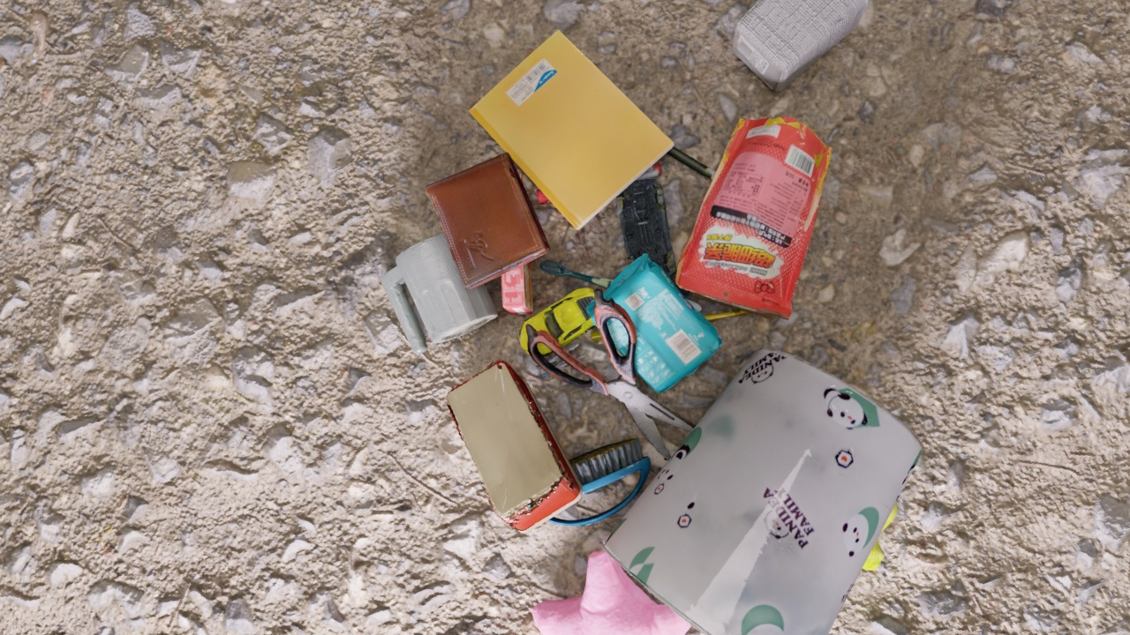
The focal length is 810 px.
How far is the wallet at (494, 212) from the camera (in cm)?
85.6
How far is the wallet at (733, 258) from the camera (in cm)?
88.9
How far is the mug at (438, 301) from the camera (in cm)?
91.6
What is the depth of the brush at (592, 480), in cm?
88.2
